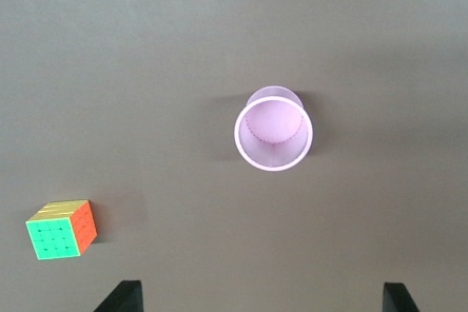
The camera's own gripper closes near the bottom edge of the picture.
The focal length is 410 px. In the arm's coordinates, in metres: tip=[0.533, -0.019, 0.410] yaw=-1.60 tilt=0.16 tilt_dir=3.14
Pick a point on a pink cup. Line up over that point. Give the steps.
Pink cup: pixel (272, 129)
Where the gripper would land: (279, 126)
Offset right in the image ≈ -0.010 m
Offset up in the image ≈ -0.003 m
Image right, in the arm's axes = (cos(yaw), sin(yaw)) = (cos(-1.60), sin(-1.60)) = (-0.029, -1.000)
Image up, in the arm's axes = (-sin(yaw), cos(yaw)) = (1.000, -0.029)
Move = offset right * image right + offset up * image up = -0.010 * (-0.029, -1.000) + (-0.003) * (1.000, -0.029) = (-0.003, 0.010) m
Target = tip + move = (0.533, -0.019) + (-0.003, 0.010) = (0.530, -0.009) m
Length of the move = sqrt((-0.003)^2 + 0.010^2) = 0.010 m
Already lined up (within 0.02 m)? 0.010 < 0.02, so yes
